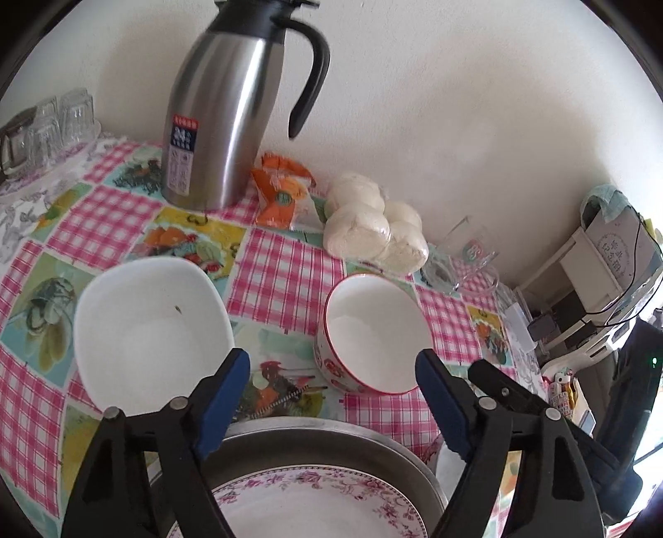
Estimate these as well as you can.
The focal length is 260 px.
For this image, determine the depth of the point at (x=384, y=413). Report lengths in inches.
It's about 9.0 inches away.
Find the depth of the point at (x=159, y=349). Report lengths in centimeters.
17.2 centimeters.
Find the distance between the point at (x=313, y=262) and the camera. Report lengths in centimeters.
Maybe 30.4 centimeters.
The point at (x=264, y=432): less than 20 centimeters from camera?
Yes.
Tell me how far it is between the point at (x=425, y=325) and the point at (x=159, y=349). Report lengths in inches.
Best guess: 9.6 inches.
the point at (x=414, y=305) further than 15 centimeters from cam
Yes.
